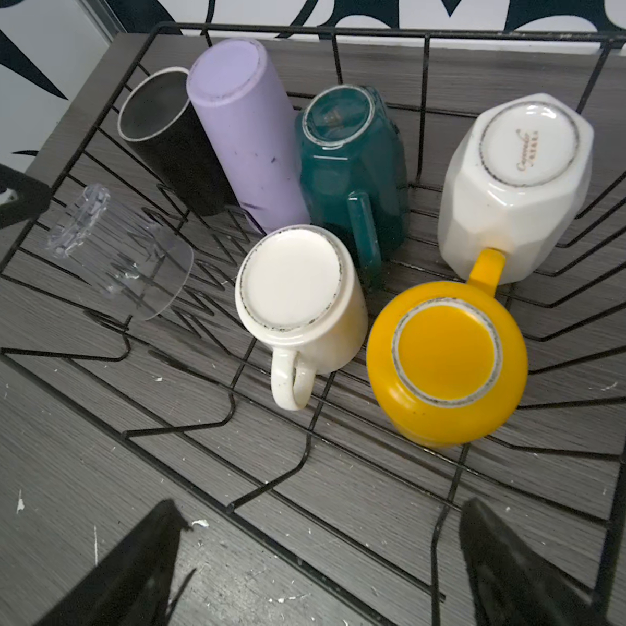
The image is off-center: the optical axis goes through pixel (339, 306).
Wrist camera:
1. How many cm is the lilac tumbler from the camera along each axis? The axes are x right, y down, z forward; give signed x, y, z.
(-5.4, -13.5, 22.9)
